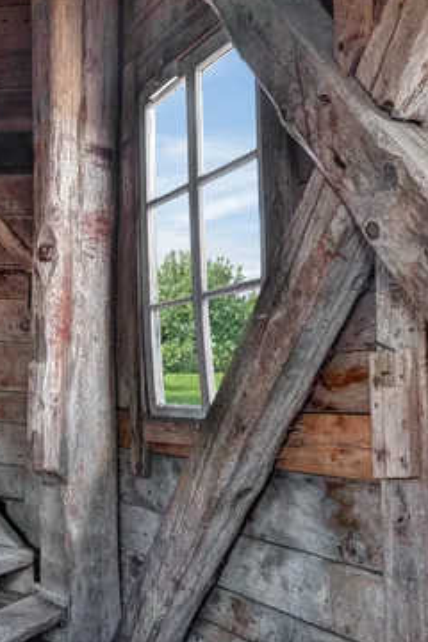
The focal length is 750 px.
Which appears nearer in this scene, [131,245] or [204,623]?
[204,623]

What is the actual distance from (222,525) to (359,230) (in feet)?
2.80

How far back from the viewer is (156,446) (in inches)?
91.8

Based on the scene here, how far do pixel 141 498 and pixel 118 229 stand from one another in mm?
902

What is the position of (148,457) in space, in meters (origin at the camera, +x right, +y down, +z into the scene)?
(-0.21, 0.43, 2.36)

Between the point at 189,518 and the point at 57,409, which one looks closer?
the point at 189,518

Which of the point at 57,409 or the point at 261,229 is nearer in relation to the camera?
the point at 261,229

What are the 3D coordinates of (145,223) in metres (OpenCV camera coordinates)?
(-0.23, -0.32, 2.51)

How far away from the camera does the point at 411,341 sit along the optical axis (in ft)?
4.73

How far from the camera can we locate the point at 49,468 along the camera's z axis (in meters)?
2.33

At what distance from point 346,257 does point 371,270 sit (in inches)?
2.4

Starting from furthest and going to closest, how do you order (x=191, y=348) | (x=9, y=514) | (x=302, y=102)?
(x=9, y=514)
(x=191, y=348)
(x=302, y=102)

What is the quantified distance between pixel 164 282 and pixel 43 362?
0.47 m

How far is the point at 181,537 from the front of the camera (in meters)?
2.00

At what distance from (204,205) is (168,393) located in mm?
606

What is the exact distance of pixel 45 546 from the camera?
2.52 m

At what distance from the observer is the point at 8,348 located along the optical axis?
9.37 ft

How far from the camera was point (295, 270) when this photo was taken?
1663 millimetres

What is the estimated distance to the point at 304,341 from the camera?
1676mm

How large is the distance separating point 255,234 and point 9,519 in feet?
5.10

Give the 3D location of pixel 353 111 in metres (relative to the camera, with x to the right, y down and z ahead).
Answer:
(0.26, -0.38, 1.45)

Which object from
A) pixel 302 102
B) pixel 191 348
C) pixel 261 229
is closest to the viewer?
pixel 302 102

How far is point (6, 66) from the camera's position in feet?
9.79
